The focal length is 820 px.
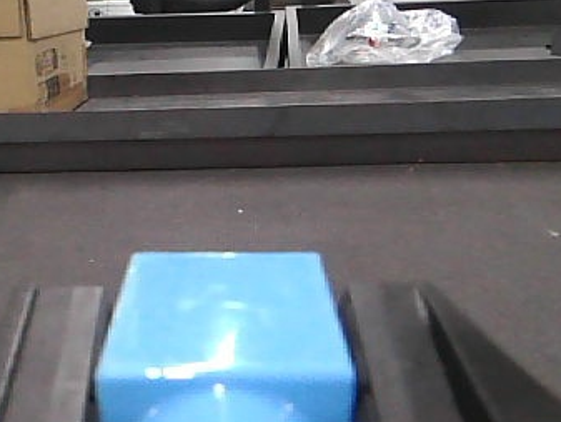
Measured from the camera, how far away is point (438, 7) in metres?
1.825

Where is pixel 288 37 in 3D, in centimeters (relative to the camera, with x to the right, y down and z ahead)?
(1.6, -33.2, 156.4)

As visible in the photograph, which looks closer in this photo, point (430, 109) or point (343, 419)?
point (343, 419)

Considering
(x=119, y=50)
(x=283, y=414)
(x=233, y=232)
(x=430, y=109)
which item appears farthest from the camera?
(x=119, y=50)

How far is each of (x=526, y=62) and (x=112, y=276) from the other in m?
0.690

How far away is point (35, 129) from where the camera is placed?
916 mm

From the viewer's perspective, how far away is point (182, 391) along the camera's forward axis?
0.090 metres

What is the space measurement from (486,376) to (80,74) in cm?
105.0

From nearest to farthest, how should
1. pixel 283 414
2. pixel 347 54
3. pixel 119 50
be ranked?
pixel 283 414
pixel 347 54
pixel 119 50

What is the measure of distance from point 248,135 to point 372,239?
8.29 inches

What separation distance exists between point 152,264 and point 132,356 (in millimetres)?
20

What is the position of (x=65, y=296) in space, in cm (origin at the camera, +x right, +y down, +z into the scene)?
(-2.7, 1.1, 10.5)

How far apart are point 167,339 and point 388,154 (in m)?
0.849

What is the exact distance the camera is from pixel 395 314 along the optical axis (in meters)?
0.103

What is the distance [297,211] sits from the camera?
0.840m

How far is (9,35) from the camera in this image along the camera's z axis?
894mm

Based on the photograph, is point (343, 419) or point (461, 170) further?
point (461, 170)

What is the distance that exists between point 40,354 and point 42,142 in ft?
2.857

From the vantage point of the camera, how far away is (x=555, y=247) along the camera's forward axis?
0.763 m

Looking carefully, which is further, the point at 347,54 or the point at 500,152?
the point at 347,54

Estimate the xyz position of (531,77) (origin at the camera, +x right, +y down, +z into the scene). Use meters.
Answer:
(0.342, -0.184, 1.147)

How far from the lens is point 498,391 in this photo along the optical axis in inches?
3.55

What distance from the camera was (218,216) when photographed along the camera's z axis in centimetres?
83.3
